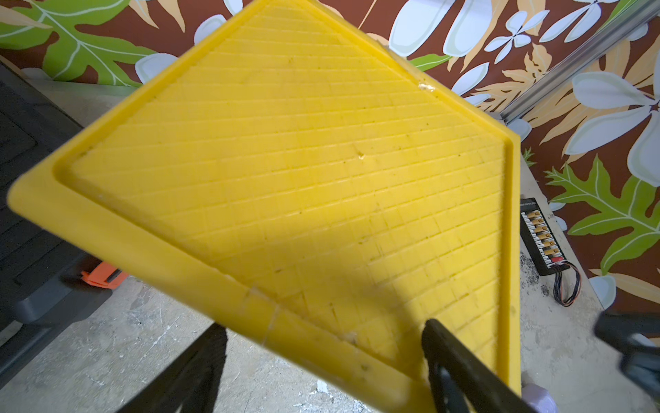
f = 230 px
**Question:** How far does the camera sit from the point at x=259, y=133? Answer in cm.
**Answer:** 11.1

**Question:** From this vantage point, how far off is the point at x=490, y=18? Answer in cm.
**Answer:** 38.9

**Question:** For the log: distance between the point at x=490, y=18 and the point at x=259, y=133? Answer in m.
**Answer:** 0.489

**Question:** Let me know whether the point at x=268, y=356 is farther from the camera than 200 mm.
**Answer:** yes

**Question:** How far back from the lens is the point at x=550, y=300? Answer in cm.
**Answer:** 42.0

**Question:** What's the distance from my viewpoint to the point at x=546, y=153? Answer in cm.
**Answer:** 58.7

